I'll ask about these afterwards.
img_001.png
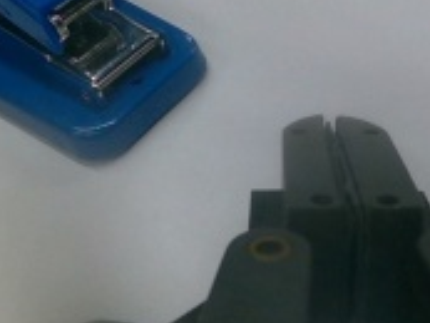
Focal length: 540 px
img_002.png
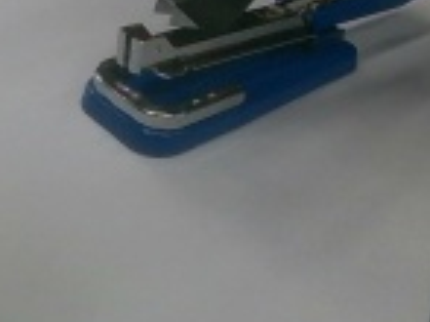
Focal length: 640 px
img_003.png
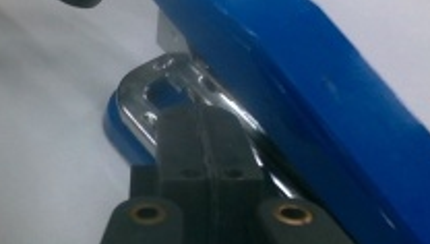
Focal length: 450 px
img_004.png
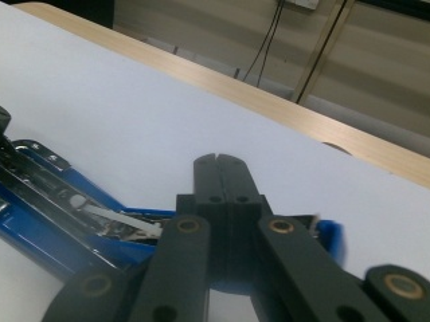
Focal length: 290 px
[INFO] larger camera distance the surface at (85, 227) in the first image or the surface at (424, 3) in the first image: the surface at (424, 3) in the first image
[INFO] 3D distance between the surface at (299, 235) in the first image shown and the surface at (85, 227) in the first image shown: 8 cm
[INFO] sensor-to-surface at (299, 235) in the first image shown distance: 7 cm
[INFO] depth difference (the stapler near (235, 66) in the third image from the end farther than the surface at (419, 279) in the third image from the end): 6 cm
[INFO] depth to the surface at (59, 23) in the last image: 43 cm
